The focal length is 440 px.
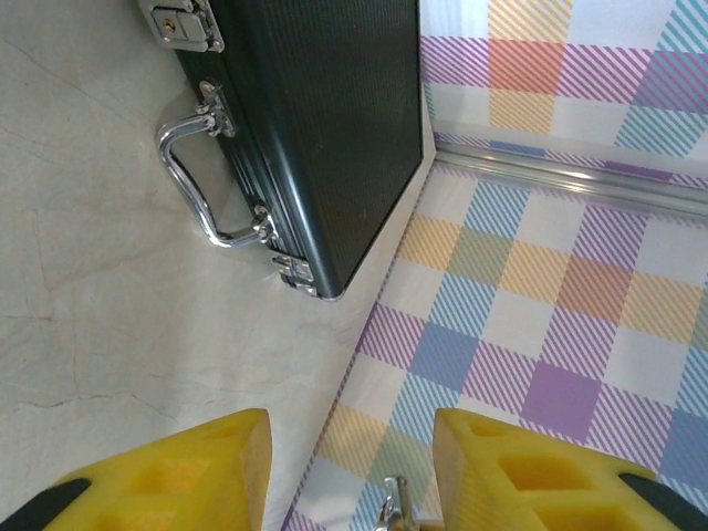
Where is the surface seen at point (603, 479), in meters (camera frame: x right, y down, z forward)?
(0.037, 0.031, 0.062)

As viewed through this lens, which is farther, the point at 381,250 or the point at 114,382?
the point at 381,250

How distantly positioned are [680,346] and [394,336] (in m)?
0.406

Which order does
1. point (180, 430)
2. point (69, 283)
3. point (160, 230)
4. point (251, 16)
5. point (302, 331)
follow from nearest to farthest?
point (251, 16), point (69, 283), point (160, 230), point (180, 430), point (302, 331)

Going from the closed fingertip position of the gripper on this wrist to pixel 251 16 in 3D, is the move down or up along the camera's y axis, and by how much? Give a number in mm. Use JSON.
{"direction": "up", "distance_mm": 150}

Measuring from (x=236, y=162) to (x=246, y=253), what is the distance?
92 millimetres

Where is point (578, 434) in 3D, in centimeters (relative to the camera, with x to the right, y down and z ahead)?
(32.2, 23.4, 60.1)

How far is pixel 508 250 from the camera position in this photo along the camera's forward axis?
71.3 cm

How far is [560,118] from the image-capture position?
0.610 m

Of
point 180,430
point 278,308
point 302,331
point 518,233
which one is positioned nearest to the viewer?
point 180,430

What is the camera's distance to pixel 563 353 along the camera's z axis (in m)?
0.639

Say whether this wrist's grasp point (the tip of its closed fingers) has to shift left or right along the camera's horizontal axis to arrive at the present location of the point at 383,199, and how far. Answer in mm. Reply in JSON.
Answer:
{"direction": "right", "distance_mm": 32}

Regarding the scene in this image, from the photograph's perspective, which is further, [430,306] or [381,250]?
[430,306]

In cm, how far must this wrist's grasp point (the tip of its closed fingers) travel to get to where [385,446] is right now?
62.7

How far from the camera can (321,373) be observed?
0.571m

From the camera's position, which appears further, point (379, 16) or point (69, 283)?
point (379, 16)

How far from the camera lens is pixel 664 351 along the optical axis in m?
0.603

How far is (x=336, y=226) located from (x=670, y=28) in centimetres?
40.2

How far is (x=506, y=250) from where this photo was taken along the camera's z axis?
0.713 metres

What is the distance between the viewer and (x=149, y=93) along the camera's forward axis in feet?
0.769

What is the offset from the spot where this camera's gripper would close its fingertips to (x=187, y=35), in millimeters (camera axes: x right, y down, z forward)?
(-76, -144, 110)

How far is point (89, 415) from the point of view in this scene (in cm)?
26.2

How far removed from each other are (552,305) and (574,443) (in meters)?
0.197

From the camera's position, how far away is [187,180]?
0.264 m

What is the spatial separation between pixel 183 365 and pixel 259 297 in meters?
0.092

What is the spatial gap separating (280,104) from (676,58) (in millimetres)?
465

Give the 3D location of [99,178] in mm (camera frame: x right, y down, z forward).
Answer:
(-129, -46, 224)
